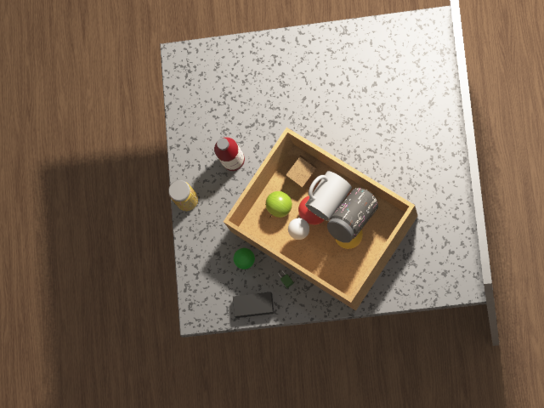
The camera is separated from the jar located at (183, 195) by 4.38 m.
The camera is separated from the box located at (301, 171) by 4.40 m.
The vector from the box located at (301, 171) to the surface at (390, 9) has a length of 1.03 m.
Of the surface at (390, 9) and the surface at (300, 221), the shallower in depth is the surface at (300, 221).
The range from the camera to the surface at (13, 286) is 5.20 m.
